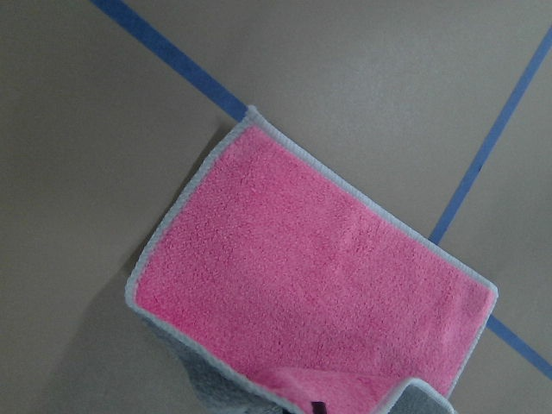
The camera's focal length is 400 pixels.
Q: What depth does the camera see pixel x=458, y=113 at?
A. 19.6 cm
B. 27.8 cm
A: B
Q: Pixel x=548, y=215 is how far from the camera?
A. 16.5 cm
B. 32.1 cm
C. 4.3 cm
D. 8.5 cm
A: B
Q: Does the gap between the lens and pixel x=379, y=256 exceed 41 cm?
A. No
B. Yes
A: A
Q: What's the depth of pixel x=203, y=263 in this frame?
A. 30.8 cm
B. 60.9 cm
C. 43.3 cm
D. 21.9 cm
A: D
